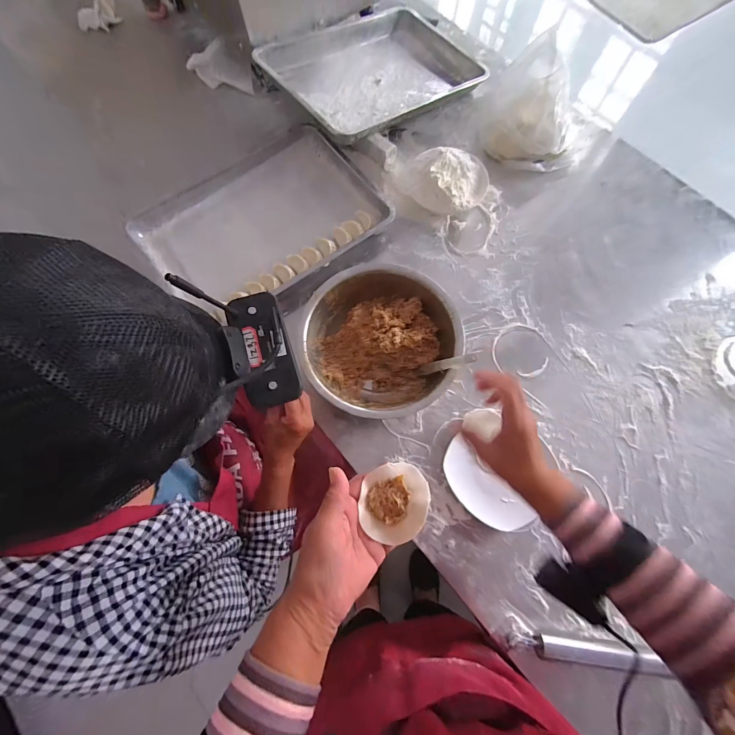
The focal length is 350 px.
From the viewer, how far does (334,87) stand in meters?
0.82

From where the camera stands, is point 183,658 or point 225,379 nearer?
point 225,379

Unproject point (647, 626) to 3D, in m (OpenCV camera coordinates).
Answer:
(0.266, 0.246, 0.328)

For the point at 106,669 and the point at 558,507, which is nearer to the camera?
the point at 106,669

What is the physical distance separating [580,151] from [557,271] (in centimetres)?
35.2

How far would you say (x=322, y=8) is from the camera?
0.82 m

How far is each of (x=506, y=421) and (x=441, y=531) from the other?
1.001 ft

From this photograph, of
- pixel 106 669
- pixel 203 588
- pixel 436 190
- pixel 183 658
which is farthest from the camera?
pixel 436 190

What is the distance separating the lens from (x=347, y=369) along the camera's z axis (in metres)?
0.66

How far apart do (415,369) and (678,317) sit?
566mm

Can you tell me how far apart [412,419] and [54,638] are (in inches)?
20.07

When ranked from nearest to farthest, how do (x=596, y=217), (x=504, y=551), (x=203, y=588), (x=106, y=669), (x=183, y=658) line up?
(x=106, y=669) < (x=183, y=658) < (x=203, y=588) < (x=504, y=551) < (x=596, y=217)

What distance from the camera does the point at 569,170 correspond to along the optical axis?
0.83 m

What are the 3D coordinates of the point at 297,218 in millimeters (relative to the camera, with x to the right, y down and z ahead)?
(-160, -338, 786)

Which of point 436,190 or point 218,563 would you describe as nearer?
point 218,563

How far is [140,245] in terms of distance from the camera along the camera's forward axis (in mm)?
720

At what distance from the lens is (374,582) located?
1.12m

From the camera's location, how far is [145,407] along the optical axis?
0.21 metres

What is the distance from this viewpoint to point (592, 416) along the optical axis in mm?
653

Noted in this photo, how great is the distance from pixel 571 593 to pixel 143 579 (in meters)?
0.42

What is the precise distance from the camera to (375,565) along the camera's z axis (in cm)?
33.3

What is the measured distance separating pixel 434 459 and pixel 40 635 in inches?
20.32

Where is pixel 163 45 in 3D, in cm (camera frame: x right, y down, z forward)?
(-55.3, -87.2, 93.7)
